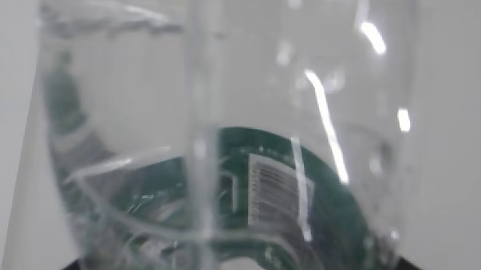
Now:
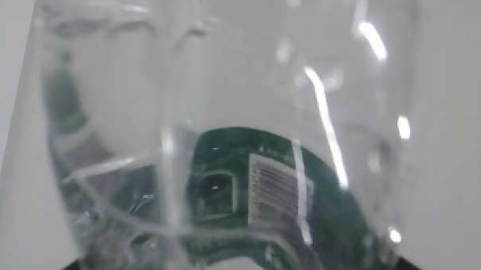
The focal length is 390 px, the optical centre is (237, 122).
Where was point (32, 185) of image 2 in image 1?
[48, 184]
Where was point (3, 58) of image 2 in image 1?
[17, 59]
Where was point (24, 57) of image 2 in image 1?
[38, 58]
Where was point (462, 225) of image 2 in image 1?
[478, 219]
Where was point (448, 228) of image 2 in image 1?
[464, 222]
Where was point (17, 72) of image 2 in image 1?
[31, 73]
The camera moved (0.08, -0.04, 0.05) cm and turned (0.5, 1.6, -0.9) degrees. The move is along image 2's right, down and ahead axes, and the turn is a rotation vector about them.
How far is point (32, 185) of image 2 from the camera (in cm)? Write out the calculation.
Same point in image 1: (48, 184)
Lens distortion: small
With the camera's turn undone = (48, 184) rotated by (-0.5, -1.6, 0.9) degrees = (33, 185)
Parallax in x = 33 - 32 = 1 px, too small to triangulate
Estimated depth: about 40.1 cm
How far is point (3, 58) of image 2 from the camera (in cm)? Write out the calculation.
Same point in image 1: (17, 59)
Lens distortion: small
With the camera's turn undone = (17, 59) rotated by (-0.5, -1.6, 0.9) degrees = (4, 58)
Parallax in x = 4 - 3 = 1 px, too small to triangulate
Estimated depth: about 42.7 cm
